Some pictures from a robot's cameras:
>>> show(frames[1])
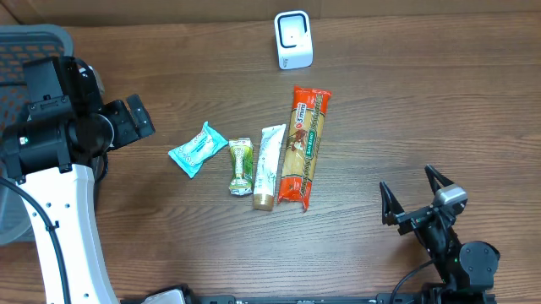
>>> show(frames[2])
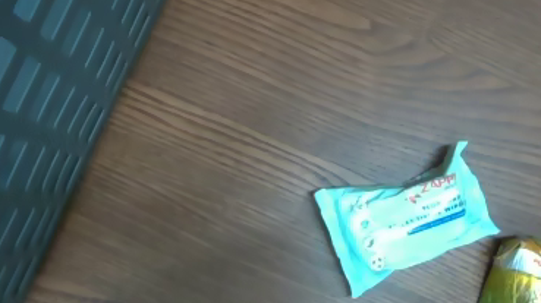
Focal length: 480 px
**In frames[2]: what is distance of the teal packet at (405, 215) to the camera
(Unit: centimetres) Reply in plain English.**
Approximately 33.9cm.

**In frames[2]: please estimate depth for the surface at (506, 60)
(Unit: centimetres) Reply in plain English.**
Roughly 38.7cm.

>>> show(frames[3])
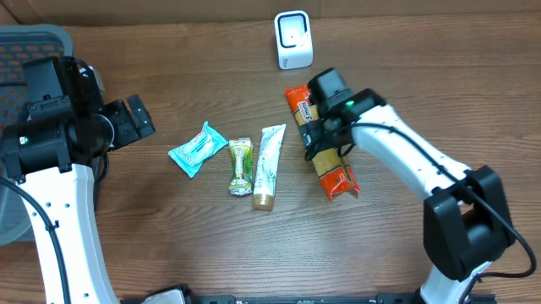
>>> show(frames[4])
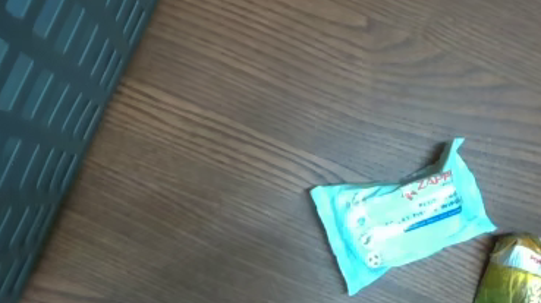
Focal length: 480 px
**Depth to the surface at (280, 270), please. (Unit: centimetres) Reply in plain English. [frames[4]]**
About 36.5cm.

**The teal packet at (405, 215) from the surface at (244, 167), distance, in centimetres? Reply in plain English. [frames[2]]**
I get 12.9cm.

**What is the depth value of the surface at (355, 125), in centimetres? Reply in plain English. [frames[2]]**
About 38.1cm.

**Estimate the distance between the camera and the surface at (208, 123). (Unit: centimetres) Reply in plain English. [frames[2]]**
I'd say 38.2cm.

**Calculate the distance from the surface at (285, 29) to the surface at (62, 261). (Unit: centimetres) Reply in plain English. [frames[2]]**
Roughly 24.8cm.

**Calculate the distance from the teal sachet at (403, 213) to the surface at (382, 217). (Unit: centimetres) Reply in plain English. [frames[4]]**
That's roughly 1.6cm.

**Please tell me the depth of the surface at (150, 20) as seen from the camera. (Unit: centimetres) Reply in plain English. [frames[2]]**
It's 35.7cm away.

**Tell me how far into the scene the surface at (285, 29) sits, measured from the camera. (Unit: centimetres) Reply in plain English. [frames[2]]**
Depth: 39.2cm.

